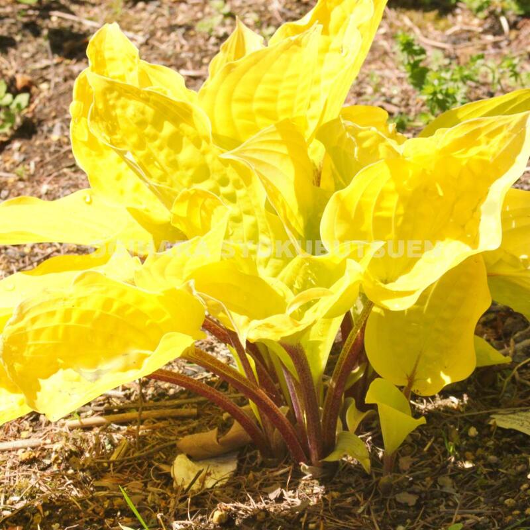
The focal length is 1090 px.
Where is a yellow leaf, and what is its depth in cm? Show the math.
Position in the image: (178, 154)
Opposite edges: (89, 79), (273, 234)
Size in the image = √((273 − 89)² + (234 − 79)²) = 241 px
True size ≈ 16.9 cm
Distance from the camera = focal length × true size / size in the image = 1090 × 16.9 / 241 = 76.4 cm
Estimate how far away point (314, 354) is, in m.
0.781
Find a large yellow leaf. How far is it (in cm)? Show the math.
Position in the image: (102, 154)
Opposite edges: (110, 25), (158, 240)
Size in the image = √((158 − 110)² + (240 − 25)²) = 220 px
True size ≈ 16.6 cm
Distance from the camera = focal length × true size / size in the image = 1090 × 16.6 / 220 = 82.2 cm
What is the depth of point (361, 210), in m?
0.730
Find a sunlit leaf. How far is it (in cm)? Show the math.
Position in the image: (431, 331)
Opposite edges: (386, 379), (484, 267)
Size in the image = √((484 − 386)² + (379 − 267)²) = 149 px
True size ≈ 10.6 cm
Distance from the camera = focal length × true size / size in the image = 1090 × 10.6 / 149 = 77.5 cm
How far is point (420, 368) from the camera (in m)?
0.789
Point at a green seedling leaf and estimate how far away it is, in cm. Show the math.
Position in the image: (392, 413)
Opposite edges: (379, 377), (402, 442)
Size in the image = √((402 − 379)² + (442 − 377)²) = 69 px
True size ≈ 4.9 cm
Distance from the camera = focal length × true size / size in the image = 1090 × 4.9 / 69 = 77.4 cm
